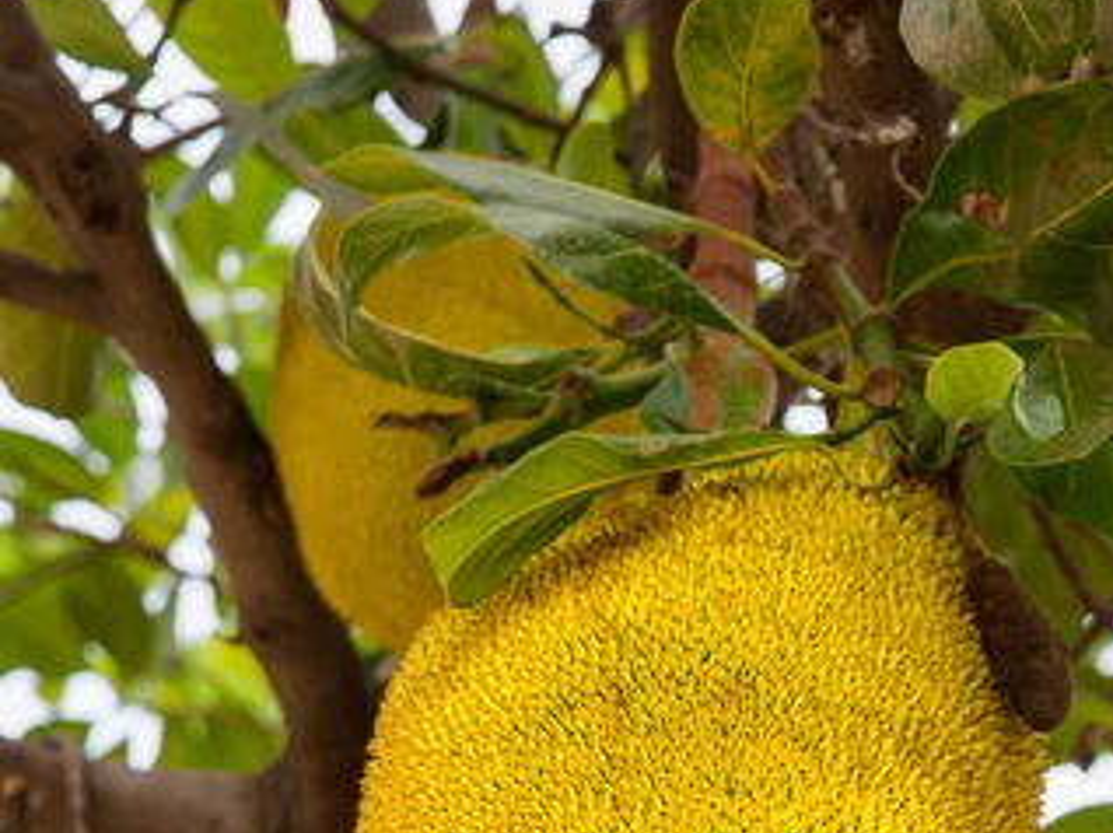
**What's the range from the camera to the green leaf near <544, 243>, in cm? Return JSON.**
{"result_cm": 129.8}

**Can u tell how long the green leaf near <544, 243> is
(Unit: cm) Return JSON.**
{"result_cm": 16.2}

